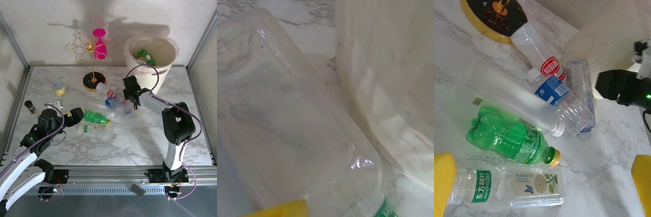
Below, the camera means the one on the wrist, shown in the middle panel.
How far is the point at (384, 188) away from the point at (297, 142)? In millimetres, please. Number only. 63
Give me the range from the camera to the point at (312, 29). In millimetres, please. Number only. 211
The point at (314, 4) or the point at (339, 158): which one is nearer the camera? point at (339, 158)
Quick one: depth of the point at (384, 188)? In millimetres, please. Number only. 182
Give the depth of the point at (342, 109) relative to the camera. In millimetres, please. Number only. 195
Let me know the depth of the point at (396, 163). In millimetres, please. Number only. 183
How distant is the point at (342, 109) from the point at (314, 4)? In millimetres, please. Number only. 83
